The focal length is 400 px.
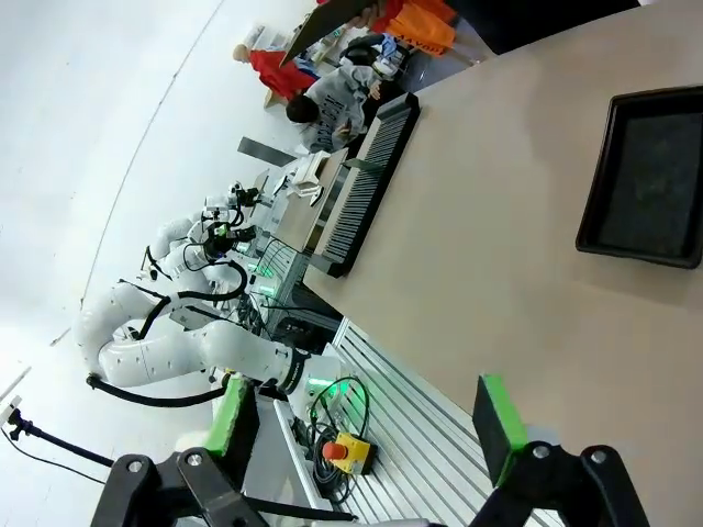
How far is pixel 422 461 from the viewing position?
0.663m

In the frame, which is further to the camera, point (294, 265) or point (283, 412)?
point (294, 265)

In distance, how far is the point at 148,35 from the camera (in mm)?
4061

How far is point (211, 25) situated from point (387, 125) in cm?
485.8

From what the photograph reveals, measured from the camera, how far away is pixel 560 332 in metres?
0.358

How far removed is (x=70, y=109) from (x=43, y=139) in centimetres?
55.9

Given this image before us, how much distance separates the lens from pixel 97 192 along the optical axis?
445.1 cm

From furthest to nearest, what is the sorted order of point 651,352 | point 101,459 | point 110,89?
point 110,89, point 101,459, point 651,352

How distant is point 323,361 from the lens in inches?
41.55

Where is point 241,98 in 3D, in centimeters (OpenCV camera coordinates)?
(-149.8, -233.1, 481.8)

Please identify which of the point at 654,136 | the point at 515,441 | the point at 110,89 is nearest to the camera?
the point at 515,441

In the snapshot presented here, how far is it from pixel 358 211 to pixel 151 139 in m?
4.768

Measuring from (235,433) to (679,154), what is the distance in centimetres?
41.2

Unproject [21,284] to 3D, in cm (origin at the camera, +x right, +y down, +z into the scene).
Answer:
(-473.5, 18.4, 423.1)

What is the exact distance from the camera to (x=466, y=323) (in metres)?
0.496

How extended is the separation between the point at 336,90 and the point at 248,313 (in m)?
1.527

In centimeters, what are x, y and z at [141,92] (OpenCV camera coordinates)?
(-277.3, -234.9, 429.9)

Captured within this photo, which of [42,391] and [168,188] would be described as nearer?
[42,391]

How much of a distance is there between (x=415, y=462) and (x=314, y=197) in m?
1.676

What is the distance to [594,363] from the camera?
308 mm

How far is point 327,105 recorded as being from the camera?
2515mm

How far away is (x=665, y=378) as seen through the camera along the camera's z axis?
0.782ft
